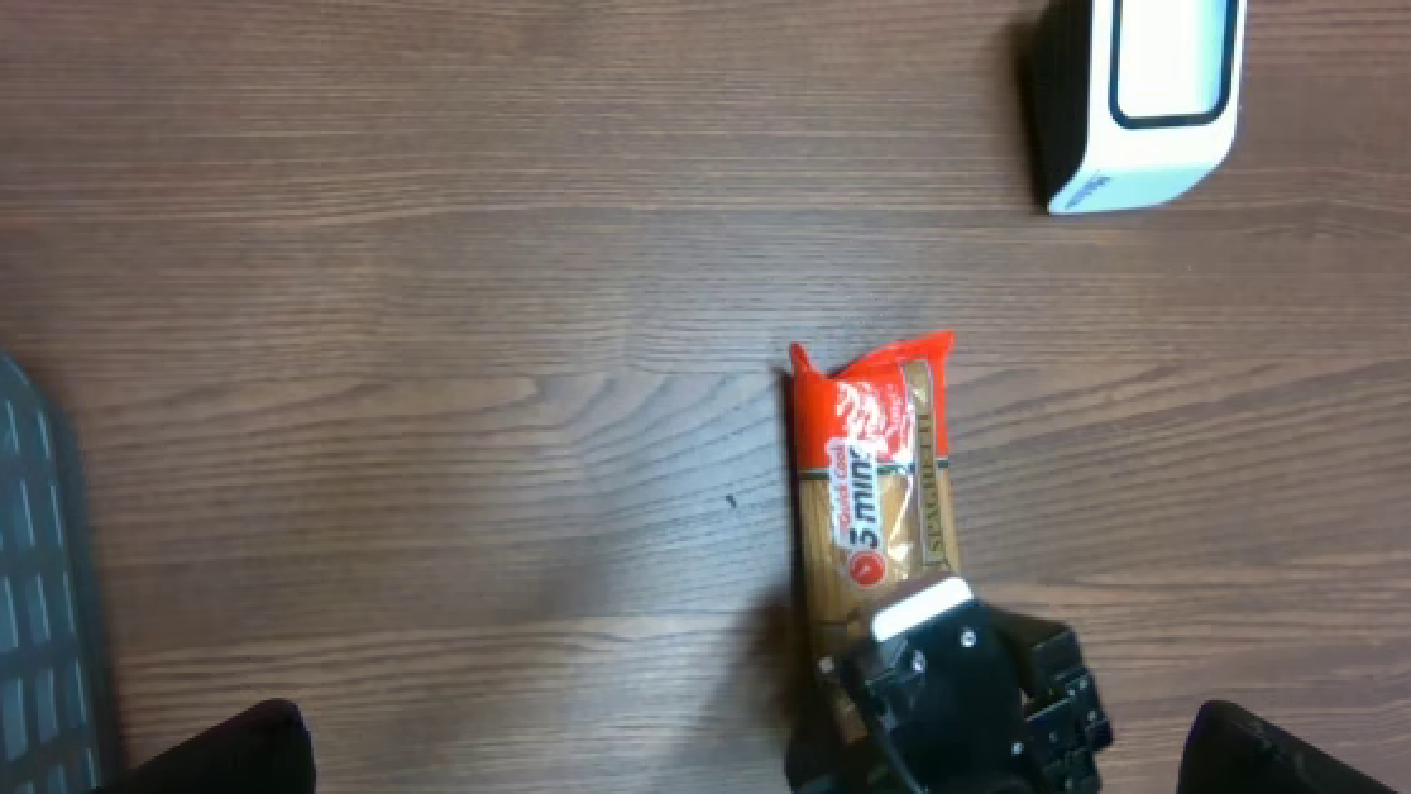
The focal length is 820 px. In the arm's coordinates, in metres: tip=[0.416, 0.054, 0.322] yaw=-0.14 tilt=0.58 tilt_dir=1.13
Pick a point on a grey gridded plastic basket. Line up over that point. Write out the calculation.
Grey gridded plastic basket: pixel (13, 706)
Spot straight below the gripper: (601, 584)
Gap right in the image: about -0.207 m
Gap up in the image: about -0.036 m
Image right, in the arm's axes = (cos(yaw), sin(yaw)) = (cos(-0.14), sin(-0.14)) = (0.990, -0.140)
Image up, in the arm's axes = (-sin(yaw), cos(yaw)) = (0.140, 0.990)
Move = gap right * image right + gap up * image up = -0.207 * (0.990, -0.140) + (-0.036) * (0.140, 0.990) = (-0.210, -0.007) m
Goal = tip + move = (0.416, 0.054) + (-0.210, -0.007) = (0.206, 0.047) m
Distance to move = sqrt((-0.210)^2 + (-0.007)^2) = 0.210 m
Lined up before moving (within 0.02 m)? 0.210 >= 0.02, so no
